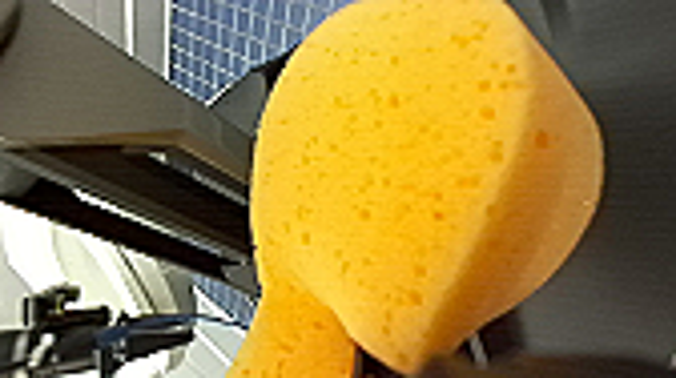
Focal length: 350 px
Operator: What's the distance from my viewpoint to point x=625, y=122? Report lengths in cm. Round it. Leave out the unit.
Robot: 24
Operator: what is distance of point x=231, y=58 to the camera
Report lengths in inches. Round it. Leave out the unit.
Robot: 35
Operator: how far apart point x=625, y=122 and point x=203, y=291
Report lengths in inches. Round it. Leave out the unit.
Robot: 53
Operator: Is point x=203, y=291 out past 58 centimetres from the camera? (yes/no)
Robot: Yes.
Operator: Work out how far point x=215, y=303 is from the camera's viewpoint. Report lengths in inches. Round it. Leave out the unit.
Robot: 50
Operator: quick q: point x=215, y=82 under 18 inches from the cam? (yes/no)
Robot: No.
